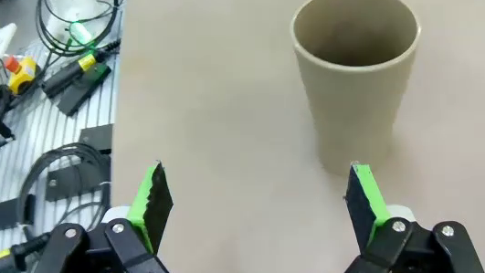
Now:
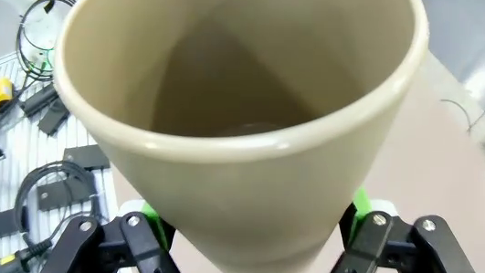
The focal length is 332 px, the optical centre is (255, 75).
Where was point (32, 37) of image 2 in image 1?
[57, 11]
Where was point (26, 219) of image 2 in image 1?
[30, 210]
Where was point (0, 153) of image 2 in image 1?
[9, 136]
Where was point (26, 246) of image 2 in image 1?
[25, 239]
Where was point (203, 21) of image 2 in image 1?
out of view
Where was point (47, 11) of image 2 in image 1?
out of view
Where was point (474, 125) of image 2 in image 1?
out of view
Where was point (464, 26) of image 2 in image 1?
out of view
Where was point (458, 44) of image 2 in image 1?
out of view
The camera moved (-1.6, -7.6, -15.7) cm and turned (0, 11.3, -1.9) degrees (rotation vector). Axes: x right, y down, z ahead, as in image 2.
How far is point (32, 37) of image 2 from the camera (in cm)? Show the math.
In image 1: (57, 11)
Lens distortion: too large to triangulate
Estimated depth ≈ 77.3 cm
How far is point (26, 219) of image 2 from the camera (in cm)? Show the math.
In image 1: (30, 210)
Lens distortion: too large to triangulate
Estimated depth ≈ 55.2 cm
